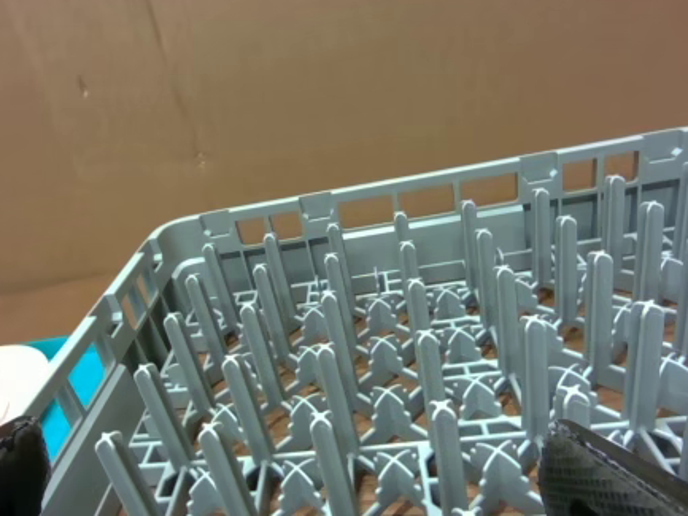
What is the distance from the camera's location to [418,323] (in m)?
0.340

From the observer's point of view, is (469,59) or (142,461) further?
(469,59)

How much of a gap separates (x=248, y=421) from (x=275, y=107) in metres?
0.368

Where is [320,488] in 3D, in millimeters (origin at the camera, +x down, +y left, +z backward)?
(131, 14, -292)

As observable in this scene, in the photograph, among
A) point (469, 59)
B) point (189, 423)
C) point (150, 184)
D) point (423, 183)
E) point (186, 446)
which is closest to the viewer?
point (186, 446)

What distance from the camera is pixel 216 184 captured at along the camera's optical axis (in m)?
0.597

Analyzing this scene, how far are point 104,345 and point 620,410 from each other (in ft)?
1.074

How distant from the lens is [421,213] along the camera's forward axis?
523mm

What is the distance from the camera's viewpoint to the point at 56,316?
575 mm

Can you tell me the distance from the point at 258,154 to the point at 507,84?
0.899 feet

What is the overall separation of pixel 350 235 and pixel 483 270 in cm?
12.2

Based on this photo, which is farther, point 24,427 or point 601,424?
point 601,424

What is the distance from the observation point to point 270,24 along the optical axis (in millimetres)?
519

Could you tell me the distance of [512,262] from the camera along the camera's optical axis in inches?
18.30

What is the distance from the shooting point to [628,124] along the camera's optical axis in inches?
22.35

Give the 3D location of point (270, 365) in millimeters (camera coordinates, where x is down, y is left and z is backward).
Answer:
(74, 51, -353)

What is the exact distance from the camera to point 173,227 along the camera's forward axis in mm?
460

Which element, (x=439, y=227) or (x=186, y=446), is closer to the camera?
(x=186, y=446)

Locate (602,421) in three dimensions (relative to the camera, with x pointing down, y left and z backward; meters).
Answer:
(0.093, -0.145, -0.306)

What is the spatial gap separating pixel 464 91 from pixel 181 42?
301 millimetres

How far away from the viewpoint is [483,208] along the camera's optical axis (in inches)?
18.01

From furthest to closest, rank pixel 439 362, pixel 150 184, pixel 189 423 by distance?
1. pixel 150 184
2. pixel 189 423
3. pixel 439 362

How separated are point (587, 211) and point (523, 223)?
5.6 cm
